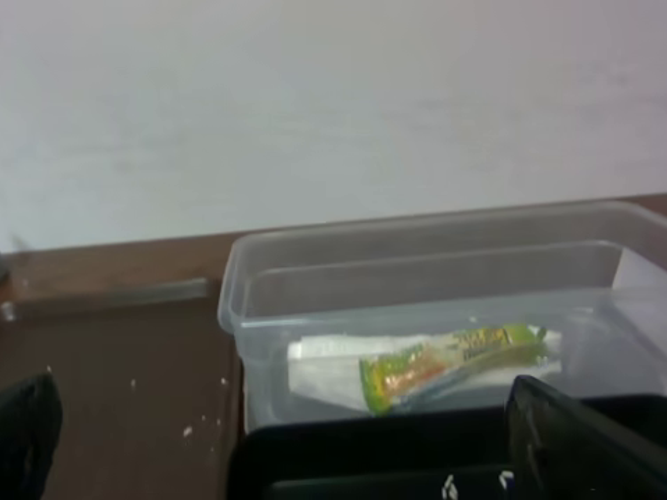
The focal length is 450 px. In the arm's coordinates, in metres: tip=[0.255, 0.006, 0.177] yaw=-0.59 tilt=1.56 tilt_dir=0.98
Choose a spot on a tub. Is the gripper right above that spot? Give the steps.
Tub: pixel (421, 279)
Going straight down, the gripper lands: below the image
Gap right in the image ≈ 0.105 m
Gap up in the image ≈ 0.282 m
Image right, in the arm's axes = (cos(yaw), sin(yaw)) = (cos(-0.59), sin(-0.59)) = (0.831, -0.556)
Image up, in the arm's axes = (-sin(yaw), cos(yaw)) = (0.556, 0.831)
Move = gap right × image right + gap up × image up = 0.105 × (0.831, -0.556) + 0.282 × (0.556, 0.831) = (0.244, 0.176) m
Goal = tip + move = (0.255, 0.006) + (0.244, 0.176) = (0.499, 0.182) m
Distance to move = √(0.244² + 0.176²) = 0.301 m
Lined up (within 0.02 m)? 0.301 ≥ 0.02, so no
